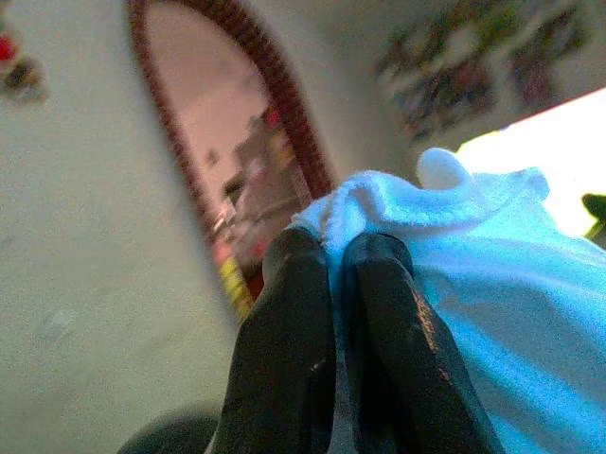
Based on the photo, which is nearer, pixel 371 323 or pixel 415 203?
pixel 371 323

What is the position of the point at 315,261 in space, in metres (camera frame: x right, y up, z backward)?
(0.002, -0.006, -0.075)

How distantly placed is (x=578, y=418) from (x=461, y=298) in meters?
0.03

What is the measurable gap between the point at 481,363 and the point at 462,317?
1.1 centimetres

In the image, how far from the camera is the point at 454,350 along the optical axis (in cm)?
6.2

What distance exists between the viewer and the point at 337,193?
8.8 centimetres

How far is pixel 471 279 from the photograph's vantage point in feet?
0.29

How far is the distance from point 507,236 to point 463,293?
21 millimetres

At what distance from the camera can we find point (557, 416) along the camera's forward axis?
2.75 inches

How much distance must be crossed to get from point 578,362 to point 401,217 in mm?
44

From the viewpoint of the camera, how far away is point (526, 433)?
0.07 meters

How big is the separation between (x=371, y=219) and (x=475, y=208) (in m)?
0.03

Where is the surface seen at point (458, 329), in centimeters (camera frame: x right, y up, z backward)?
(3.4, -2.2, -8.5)

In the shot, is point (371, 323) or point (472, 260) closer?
point (371, 323)

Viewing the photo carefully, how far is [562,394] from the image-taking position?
72mm

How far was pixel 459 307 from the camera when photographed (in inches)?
3.48

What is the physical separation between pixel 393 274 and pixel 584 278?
0.05 metres

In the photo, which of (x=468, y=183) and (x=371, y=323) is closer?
(x=371, y=323)

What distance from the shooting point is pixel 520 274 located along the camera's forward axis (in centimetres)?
8.6

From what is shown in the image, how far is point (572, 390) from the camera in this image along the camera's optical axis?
0.236 feet

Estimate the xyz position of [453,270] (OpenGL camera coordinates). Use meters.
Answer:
(0.035, -0.010, -0.090)
